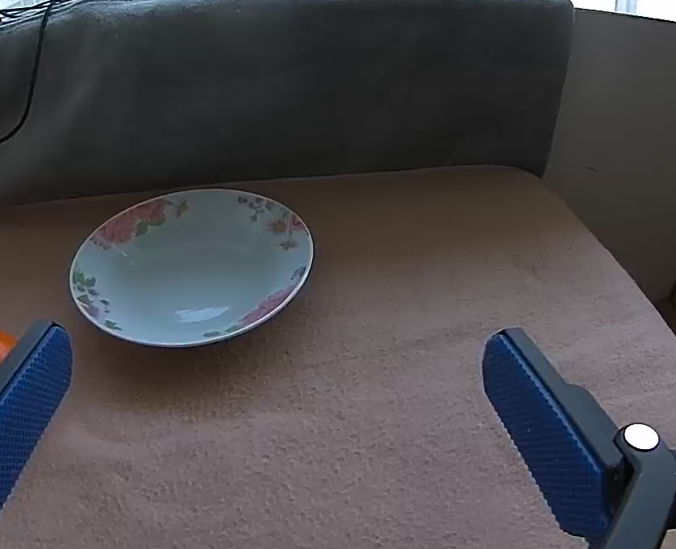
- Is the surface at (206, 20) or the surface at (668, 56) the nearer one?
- the surface at (206, 20)
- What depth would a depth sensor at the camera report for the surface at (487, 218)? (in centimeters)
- 43 cm
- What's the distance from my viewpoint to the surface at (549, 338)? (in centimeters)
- 32 cm
